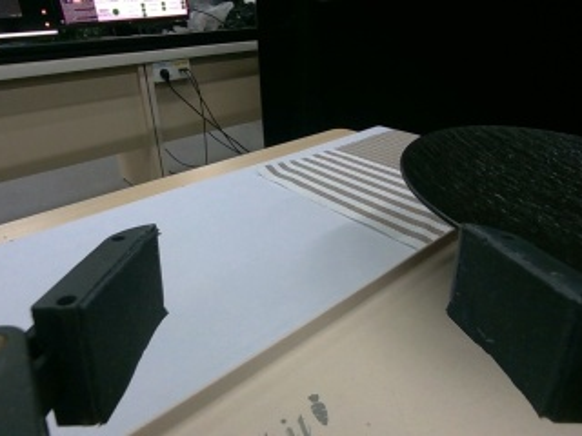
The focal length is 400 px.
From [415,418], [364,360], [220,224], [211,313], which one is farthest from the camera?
[220,224]

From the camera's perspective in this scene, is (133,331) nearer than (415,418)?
Yes

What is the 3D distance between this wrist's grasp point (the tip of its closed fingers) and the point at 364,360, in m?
0.168

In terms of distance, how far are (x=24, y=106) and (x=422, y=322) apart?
142.4 cm

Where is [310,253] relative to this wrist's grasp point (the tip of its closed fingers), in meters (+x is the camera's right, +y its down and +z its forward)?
(0.012, 0.026, 0.257)

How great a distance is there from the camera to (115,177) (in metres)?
1.779

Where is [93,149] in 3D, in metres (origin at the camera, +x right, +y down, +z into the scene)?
(-0.730, -0.252, 1.427)

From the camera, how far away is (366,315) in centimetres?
29.1

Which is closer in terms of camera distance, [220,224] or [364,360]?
[364,360]

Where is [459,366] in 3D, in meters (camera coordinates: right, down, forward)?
(0.106, 0.093, 0.251)

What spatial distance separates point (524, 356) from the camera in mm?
78

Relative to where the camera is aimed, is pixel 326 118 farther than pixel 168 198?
Yes

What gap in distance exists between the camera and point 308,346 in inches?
10.40

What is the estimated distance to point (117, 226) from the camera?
41.7cm

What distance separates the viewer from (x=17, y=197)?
1616 millimetres

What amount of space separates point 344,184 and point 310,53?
0.817m

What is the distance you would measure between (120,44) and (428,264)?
1413 millimetres

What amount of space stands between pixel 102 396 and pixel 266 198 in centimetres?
41.2

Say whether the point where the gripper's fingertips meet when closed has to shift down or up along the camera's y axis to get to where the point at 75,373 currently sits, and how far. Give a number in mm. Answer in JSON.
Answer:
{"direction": "down", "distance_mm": 20}

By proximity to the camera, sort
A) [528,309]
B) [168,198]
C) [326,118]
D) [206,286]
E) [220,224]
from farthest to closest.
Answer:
1. [326,118]
2. [168,198]
3. [220,224]
4. [206,286]
5. [528,309]

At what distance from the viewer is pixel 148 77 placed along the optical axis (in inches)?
58.04

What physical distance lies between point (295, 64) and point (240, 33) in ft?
1.843

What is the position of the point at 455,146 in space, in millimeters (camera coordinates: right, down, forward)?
(154, -68, 376)

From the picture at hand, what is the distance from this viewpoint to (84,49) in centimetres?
130.6

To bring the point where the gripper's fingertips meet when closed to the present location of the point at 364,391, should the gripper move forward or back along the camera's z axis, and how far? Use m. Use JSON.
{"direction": "forward", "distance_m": 0.120}

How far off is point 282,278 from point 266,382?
0.110 metres

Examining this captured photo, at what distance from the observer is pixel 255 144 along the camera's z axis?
1912 mm
